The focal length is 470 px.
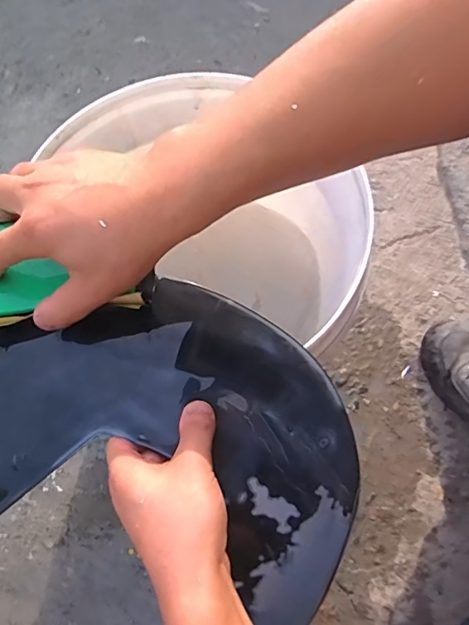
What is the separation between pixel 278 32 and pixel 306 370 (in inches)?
34.18

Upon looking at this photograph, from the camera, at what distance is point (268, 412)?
326 mm

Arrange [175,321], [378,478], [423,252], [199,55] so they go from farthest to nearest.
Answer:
[199,55]
[423,252]
[378,478]
[175,321]

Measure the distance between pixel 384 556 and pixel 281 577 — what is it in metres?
0.33

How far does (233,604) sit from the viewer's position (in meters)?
0.23

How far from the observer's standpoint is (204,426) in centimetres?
29.5

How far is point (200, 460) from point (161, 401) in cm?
5.8

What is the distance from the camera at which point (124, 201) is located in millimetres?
270

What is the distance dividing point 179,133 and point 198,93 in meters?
0.22

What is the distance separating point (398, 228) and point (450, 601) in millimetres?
545

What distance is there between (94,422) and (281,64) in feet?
0.78

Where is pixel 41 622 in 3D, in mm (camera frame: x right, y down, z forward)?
(-253, 408, 521)

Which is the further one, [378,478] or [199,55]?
[199,55]

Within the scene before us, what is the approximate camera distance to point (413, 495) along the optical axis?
2.057 feet

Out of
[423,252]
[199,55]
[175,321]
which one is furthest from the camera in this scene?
[199,55]

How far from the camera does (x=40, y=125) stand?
2.861 ft

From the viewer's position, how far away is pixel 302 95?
0.818 ft

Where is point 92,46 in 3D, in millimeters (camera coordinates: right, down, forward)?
(-275, -476, 955)

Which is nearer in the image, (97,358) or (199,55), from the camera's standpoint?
(97,358)

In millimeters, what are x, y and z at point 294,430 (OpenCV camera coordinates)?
(41, 88, 330)

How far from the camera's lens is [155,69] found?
37.31 inches

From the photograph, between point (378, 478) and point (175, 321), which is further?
point (378, 478)

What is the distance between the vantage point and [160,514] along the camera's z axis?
9.74 inches
